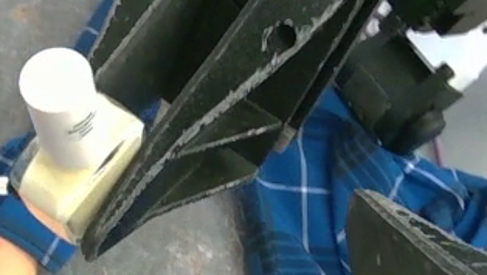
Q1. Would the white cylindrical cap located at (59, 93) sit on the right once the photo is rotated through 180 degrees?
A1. Yes

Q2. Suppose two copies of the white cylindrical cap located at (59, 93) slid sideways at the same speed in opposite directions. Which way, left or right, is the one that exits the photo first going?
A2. Left

